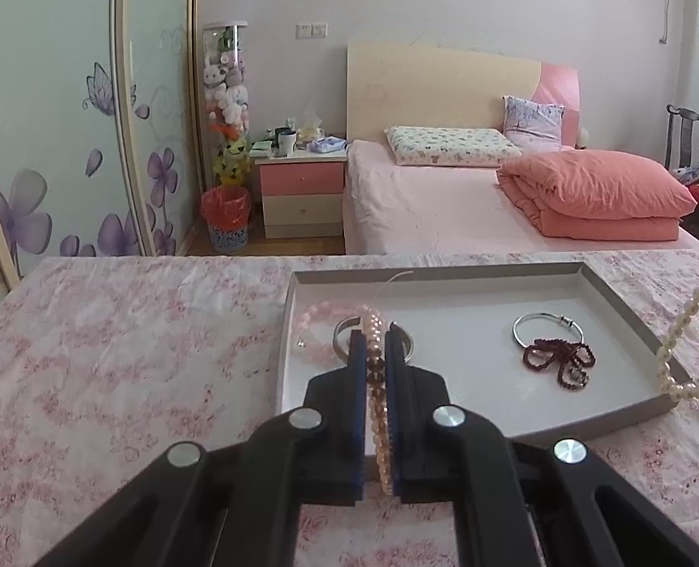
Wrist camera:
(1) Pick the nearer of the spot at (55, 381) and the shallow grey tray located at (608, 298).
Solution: The spot at (55, 381).
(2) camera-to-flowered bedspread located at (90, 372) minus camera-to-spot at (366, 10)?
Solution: -148.7 cm.
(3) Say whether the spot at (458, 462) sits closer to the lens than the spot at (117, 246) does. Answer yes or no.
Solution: Yes.
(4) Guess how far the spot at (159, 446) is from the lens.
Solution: 24.1 cm.
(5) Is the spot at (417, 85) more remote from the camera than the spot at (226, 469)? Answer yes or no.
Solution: Yes.
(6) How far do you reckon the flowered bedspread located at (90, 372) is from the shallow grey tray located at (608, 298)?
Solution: 51.0 cm.
